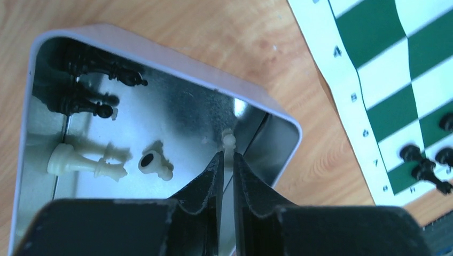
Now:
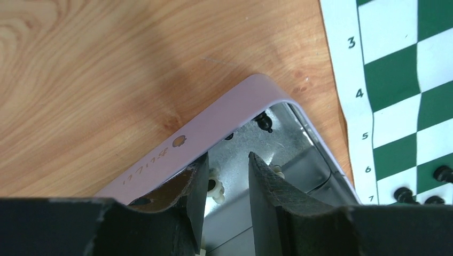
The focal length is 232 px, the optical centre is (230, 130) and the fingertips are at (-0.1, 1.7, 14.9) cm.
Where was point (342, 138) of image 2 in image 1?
[329, 105]
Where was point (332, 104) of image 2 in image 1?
[309, 69]
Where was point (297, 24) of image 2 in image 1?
out of view
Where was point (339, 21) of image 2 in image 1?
out of view
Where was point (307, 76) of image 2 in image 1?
[274, 44]
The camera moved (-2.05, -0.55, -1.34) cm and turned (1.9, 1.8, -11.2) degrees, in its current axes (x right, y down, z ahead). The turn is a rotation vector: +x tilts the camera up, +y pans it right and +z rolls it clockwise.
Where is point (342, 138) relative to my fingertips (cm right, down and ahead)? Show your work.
Same point in image 1: (329, 105)
Lens distortion: small
With the camera's turn undone = (329, 105) rotated by (-1.9, -1.8, 11.2) degrees = (323, 132)
Disparity in x = 323 - 342 = -19 px
Pixels from centre = 323 - 230 = 93 px
Depth = (focal length * move right - pixels from centre * move ahead) / disparity = (232 * (-2.05) - 93 * (-1.34)) / (-19) = (-475.6 - (-124.62)) / (-19) = -350.98 / (-19) = 18.5 cm
Right of the camera = (x - centre x) * depth / focal length = (342 - 230) * 18.5 / 232 = 8.9 cm
Down from the camera = (y - centre y) * depth / focal length = (138 - 130) * 18.5 / 232 = 0.6 cm
From the fingertips = (right, down, depth) - fingertips = (8.9, 0.6, 18.5) - (-0.1, 1.7, 14.9) = (9.0, -1.1, 3.6) cm
Between the fingers? no
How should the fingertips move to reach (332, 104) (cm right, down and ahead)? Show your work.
Same point in image 1: (309, 69)
Lens distortion: small
With the camera's turn undone = (309, 69) rotated by (-1.9, -1.8, 11.2) degrees = (310, 93)
Disparity in x = 310 - 332 = -22 px
Pixels from centre = 310 - 230 = 80 px
Depth = (focal length * move right - pixels from centre * move ahead) / disparity = (232 * (-2.05) - 80 * (-1.34)) / (-22) = (-475.6 - (-107.2)) / (-22) = -368.4 / (-22) = 16.7 cm
Right of the camera = (x - centre x) * depth / focal length = (332 - 230) * 16.7 / 232 = 7.3 cm
Down from the camera = (y - centre y) * depth / focal length = (104 - 130) * 16.7 / 232 = -1.9 cm
From the fingertips = (right, down, depth) - fingertips = (7.3, -1.9, 16.7) - (-0.1, 1.7, 14.9) = (7.4, -3.6, 1.8) cm
Between the fingers? no
